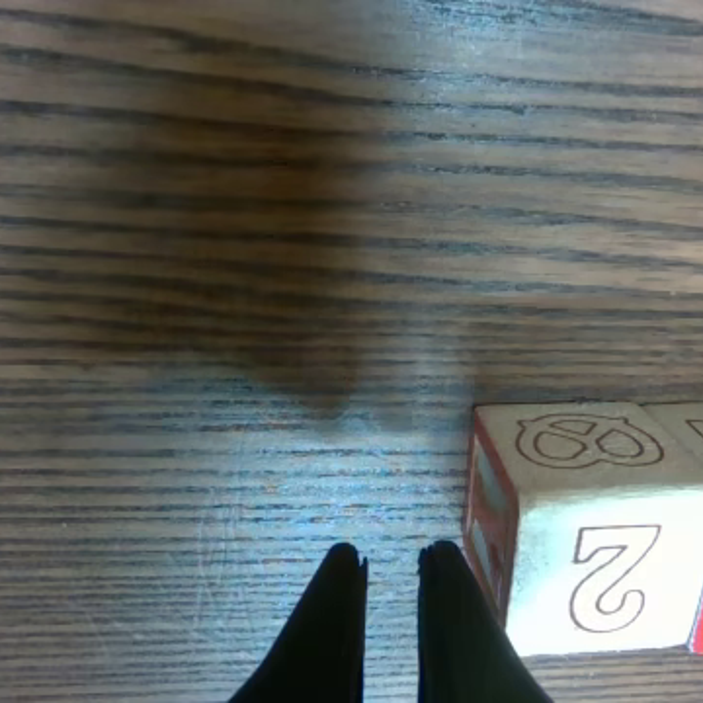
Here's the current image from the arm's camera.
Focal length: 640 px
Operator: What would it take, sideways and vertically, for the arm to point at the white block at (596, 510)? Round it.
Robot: 3 cm to the right and 1 cm up.
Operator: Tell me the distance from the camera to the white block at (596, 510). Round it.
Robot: 9 cm.
